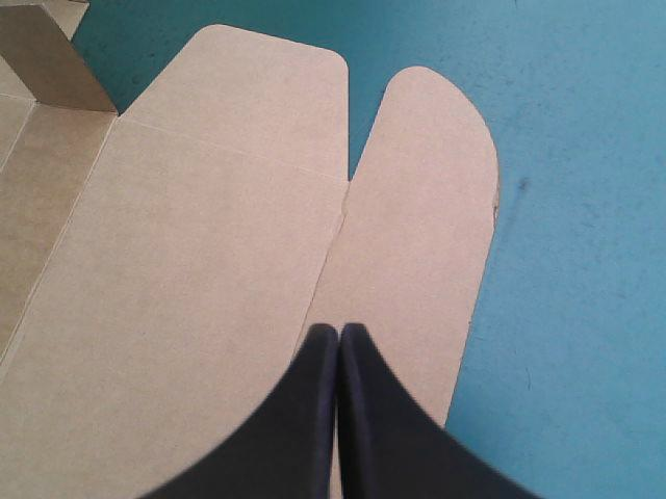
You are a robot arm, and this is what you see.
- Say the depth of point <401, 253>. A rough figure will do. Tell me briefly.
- 33 centimeters, roughly.
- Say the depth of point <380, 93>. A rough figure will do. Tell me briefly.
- 37 centimeters, roughly.
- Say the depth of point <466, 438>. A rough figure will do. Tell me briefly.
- 29 centimeters, roughly.
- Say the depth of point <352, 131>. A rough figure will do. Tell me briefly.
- 37 centimeters, roughly.
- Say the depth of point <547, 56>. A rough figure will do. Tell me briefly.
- 36 centimeters, roughly.
